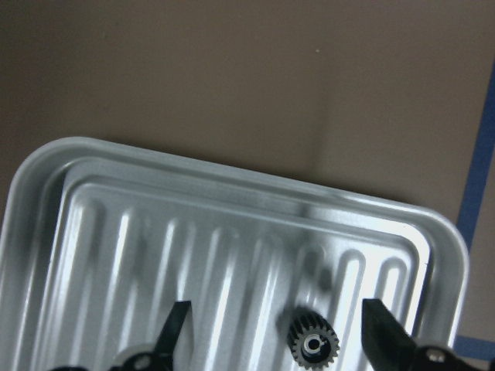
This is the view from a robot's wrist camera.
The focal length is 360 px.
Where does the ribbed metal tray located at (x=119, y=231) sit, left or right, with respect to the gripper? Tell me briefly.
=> Left for the ribbed metal tray.
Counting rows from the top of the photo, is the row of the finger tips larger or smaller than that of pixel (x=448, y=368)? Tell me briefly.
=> The row number is smaller for the finger tips.
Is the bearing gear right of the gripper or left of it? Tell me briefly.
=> Should be right.
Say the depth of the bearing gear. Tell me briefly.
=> 16 centimeters from the camera.
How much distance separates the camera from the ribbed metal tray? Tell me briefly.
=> Roughly 16 centimeters from the viewpoint.
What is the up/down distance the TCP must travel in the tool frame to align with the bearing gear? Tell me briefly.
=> 1 centimeter down in the wrist view.
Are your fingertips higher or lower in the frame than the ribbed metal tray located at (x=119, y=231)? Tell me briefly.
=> The fingertips are lower in the frame.
